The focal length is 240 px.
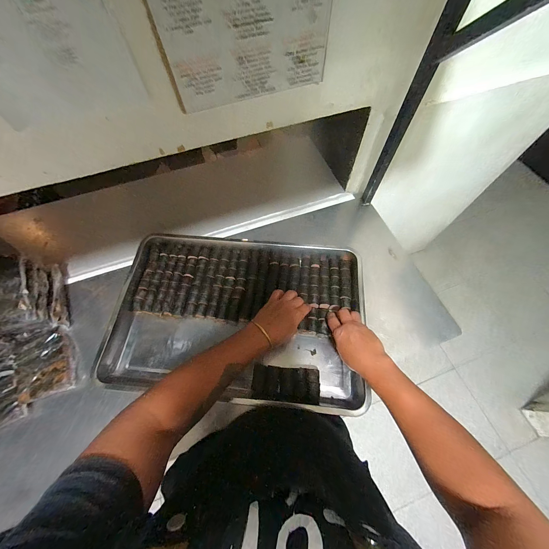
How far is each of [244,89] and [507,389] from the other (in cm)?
186.3

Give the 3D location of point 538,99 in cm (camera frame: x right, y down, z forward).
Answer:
(79.1, -52.4, 71.8)

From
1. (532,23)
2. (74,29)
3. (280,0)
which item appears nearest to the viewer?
(74,29)

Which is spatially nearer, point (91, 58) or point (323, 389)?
point (91, 58)

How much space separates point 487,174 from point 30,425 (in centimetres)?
162.6

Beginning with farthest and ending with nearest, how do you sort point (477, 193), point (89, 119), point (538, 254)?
1. point (538, 254)
2. point (477, 193)
3. point (89, 119)

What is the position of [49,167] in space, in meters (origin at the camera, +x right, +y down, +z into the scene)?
(-0.423, -0.201, 0.450)

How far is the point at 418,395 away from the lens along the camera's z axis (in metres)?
0.385

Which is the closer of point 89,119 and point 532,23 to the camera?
point 89,119

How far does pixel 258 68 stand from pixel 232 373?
530 mm

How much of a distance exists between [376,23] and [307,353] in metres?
0.662

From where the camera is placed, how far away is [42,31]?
0.312 meters

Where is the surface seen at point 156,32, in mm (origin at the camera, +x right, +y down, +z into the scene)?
(-168, -346, 342)

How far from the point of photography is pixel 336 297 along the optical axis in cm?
59.8

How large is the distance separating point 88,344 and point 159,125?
53.1 cm

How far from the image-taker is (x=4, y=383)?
51.5 centimetres

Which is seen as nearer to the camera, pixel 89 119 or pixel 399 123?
pixel 89 119

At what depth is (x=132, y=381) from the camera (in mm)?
543

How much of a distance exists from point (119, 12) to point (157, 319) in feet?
1.774

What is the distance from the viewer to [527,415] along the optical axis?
121.3 centimetres

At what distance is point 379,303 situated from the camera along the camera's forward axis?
0.630m

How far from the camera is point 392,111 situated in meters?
0.582

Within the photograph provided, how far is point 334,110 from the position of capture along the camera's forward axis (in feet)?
1.760
